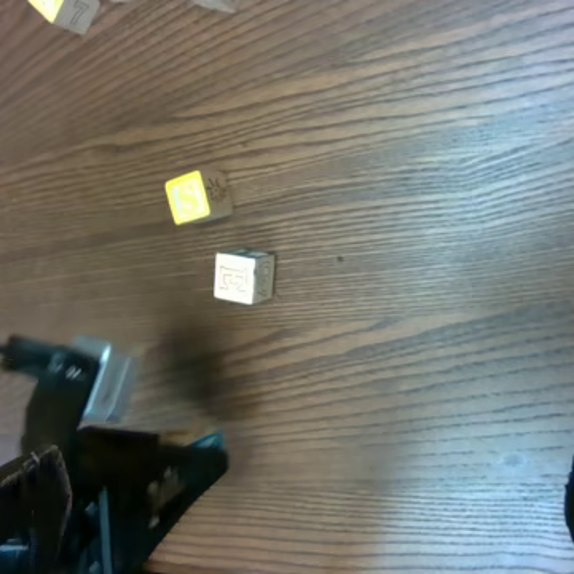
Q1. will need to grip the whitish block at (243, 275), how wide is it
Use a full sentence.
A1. The whitish block at (243, 275) has a width of 39 mm.

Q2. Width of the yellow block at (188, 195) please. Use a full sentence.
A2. To fit around the yellow block at (188, 195), the fingers should spread 42 mm.

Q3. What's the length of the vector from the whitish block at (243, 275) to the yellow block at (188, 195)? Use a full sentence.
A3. The distance of the whitish block at (243, 275) from the yellow block at (188, 195) is about 65 mm.

